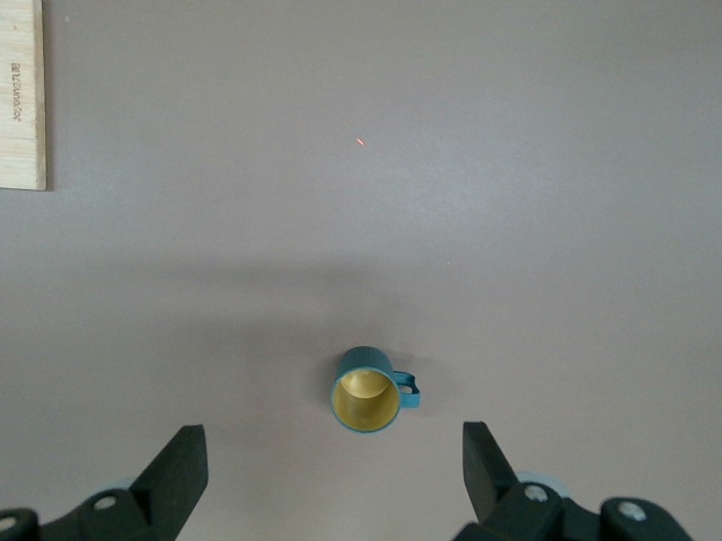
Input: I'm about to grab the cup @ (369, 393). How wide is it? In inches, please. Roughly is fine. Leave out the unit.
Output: 4
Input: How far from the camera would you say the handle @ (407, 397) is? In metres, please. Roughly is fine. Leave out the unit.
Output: 0.51
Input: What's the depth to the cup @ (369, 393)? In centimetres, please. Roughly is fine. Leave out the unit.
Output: 59
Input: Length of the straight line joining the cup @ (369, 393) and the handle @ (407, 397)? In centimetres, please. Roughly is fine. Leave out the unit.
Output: 9
